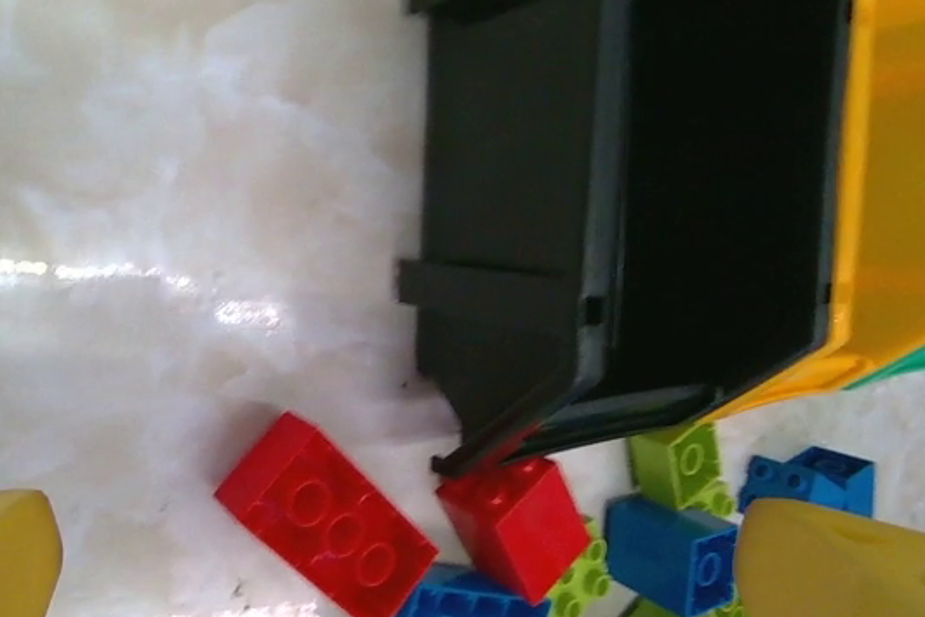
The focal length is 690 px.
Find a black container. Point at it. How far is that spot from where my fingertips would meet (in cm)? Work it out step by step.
Where the fingertips would meet: pixel (397, 530), depth ~ 9.4 cm
Black container: pixel (691, 105), depth ~ 23.3 cm
Ahead = object depth - fingertip depth = 23.3 - 9.4 = 13.9 cm
Right of the fingertips ~ 10.2 cm
Down from the fingertips ~ -9.4 cm
Straight-line distance = sqrt(ahead**2 + right**2 + down**2) = sqrt(13.9**2 + 10.2**2 + (-9.4)**2) = 19.6 cm
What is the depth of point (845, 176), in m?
0.217
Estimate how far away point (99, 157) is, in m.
0.169
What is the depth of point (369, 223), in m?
0.214
